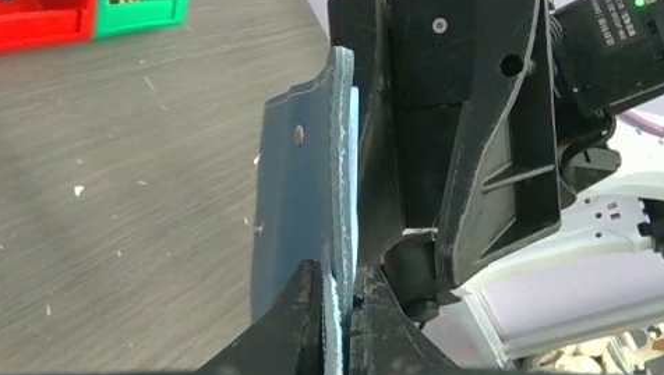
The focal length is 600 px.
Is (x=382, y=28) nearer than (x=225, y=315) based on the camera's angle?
Yes

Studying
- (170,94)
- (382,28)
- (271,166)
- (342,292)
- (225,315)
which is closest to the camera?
(342,292)

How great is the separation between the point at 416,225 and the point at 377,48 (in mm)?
71

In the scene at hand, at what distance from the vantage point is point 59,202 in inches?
19.27

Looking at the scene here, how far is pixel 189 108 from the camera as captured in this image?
0.645 metres

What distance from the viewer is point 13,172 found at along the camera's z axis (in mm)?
470

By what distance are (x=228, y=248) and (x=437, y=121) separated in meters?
0.412

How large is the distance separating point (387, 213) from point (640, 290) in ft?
2.532

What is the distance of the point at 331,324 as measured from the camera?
0.101 meters

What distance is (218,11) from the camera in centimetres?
74.5

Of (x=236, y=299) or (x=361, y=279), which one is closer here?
(x=361, y=279)

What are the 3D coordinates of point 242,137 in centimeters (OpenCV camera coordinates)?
(-10.2, -5.7, 68.9)

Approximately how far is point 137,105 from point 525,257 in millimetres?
406

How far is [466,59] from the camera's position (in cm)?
22.8

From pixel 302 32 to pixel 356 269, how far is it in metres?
0.782

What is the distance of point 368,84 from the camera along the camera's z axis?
0.223 metres

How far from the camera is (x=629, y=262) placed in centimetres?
84.7

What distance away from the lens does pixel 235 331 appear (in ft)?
1.890

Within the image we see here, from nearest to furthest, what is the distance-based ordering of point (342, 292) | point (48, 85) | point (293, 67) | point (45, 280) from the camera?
point (342, 292), point (45, 280), point (48, 85), point (293, 67)

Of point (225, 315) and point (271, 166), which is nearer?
point (271, 166)

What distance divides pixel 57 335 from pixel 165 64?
30.8 centimetres

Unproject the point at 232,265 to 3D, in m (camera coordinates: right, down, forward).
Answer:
(-0.099, 0.078, 0.605)

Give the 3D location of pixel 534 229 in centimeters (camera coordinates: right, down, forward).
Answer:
(7.5, 1.5, 22.0)
